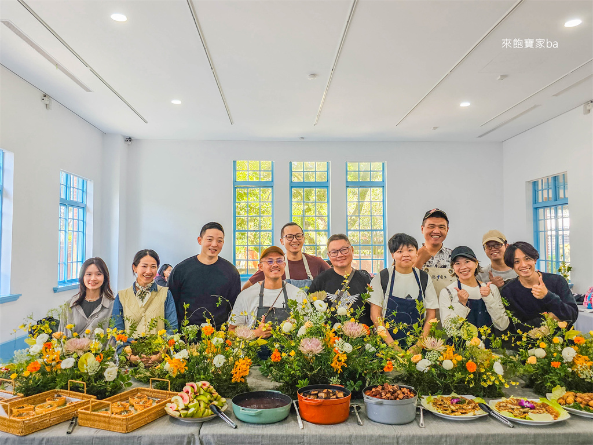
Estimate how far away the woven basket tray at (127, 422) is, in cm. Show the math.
Opposite edges: (78, 424), (176, 393)
Actual span ≈ 42.0 cm
Span in the image = sqrt((176 - 78)^2 + (424 - 393)^2) = 103 px
Focal length ≈ 440 px
Depth = focal length * actual span / span in the image = 440 * 42.0 / 103 = 179.4 cm
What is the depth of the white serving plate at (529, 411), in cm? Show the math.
Opposite edges: (491, 409), (569, 414)
Actual span ≈ 31.9 cm
Span in the image = sqrt((569 - 491)^2 + (414 - 409)^2) = 78 px
Depth = focal length * actual span / span in the image = 440 * 31.9 / 78 = 179.9 cm
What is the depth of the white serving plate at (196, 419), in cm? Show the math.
Opposite edges: (165, 411), (228, 407)
Actual span ≈ 25.8 cm
Span in the image = sqrt((228 - 165)^2 + (411 - 407)^2) = 63 px
Depth = focal length * actual span / span in the image = 440 * 25.8 / 63 = 180.2 cm
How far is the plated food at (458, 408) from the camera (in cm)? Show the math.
Opposite edges: (420, 402), (485, 402)
Actual span ≈ 27.8 cm
Span in the image = 485 - 420 = 65 px
Depth = focal length * actual span / span in the image = 440 * 27.8 / 65 = 188.2 cm
